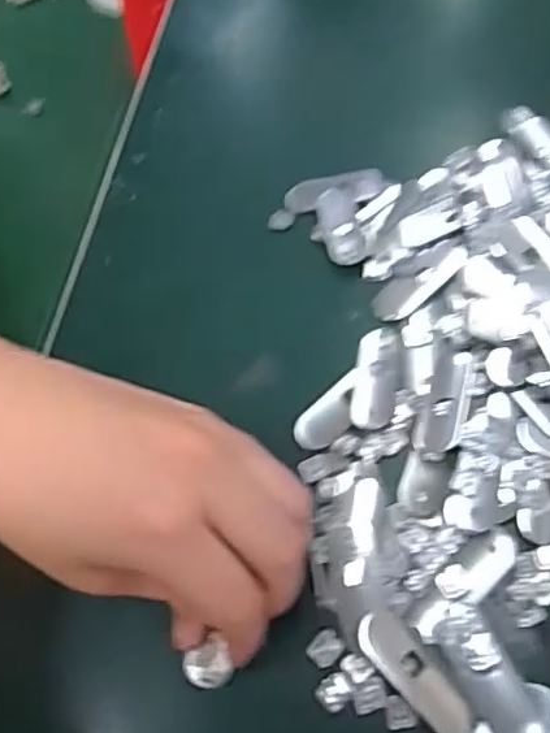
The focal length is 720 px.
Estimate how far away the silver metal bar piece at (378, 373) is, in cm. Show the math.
Endpoints: (384, 327), (369, 431)
Actual size: about 4.7 cm
Apparent size = sqrt((384 - 369)^2 + (431 - 327)^2) = 105 px
Depth = focal length * actual size / apparent size = 720 * 4.7 / 105 = 32.2 cm
